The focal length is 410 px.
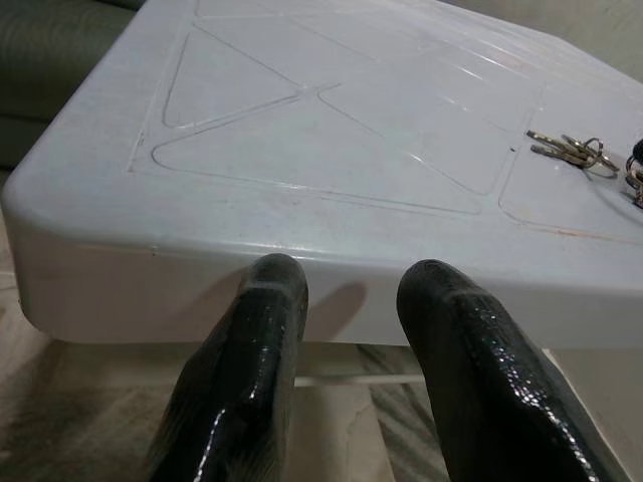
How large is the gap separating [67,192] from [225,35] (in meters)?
0.197

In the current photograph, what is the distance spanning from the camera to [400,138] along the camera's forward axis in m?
0.216

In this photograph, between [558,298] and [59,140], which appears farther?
[558,298]

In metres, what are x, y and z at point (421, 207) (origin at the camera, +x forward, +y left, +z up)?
(0.169, -0.040, 0.014)

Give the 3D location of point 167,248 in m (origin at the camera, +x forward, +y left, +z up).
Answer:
(0.114, 0.044, -0.002)

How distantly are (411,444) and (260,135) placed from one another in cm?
85.5

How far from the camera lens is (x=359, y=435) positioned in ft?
2.775

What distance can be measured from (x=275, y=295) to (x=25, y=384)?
0.979 m

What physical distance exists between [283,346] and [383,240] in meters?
0.084

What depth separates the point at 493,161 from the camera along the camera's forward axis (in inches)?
9.05

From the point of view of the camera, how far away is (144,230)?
11.3 centimetres

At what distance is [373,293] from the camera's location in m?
0.141

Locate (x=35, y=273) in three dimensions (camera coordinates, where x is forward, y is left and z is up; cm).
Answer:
(11.4, 8.2, -0.9)

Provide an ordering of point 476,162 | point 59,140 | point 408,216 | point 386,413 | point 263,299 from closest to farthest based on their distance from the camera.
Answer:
point 263,299
point 59,140
point 408,216
point 476,162
point 386,413

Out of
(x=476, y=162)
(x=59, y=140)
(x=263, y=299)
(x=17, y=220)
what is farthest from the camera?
(x=476, y=162)

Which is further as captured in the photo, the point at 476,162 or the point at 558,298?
the point at 476,162

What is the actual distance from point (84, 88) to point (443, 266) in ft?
0.506

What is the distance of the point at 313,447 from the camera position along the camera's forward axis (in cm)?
81.3

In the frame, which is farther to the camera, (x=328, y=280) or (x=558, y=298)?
(x=558, y=298)

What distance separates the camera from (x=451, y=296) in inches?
3.09

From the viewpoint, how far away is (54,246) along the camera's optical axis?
10.8cm

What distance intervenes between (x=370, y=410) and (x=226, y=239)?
2.808 feet

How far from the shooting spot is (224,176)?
0.145 meters
